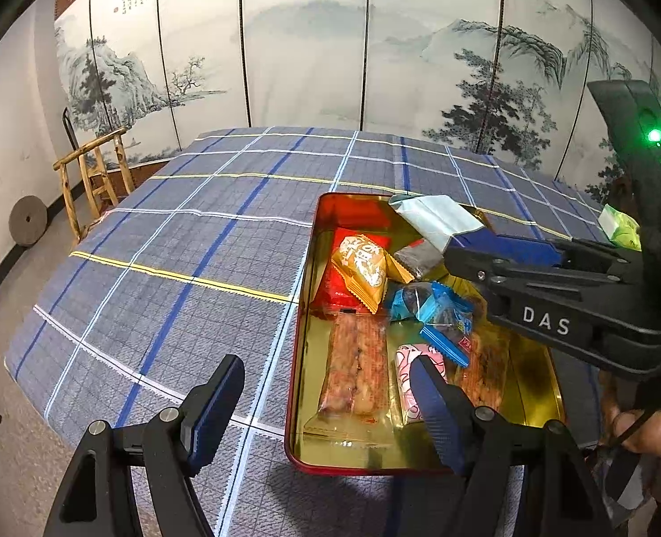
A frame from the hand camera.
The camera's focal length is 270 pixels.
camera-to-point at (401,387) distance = 16.0 centimetres.
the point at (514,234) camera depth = 31.9 centimetres.
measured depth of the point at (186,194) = 36.9 centimetres.
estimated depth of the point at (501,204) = 37.5 centimetres.
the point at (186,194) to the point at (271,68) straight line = 87.9 centimetres.
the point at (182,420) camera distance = 6.5 centimetres.
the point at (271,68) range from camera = 88.5 centimetres.
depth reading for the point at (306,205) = 33.7 centimetres.
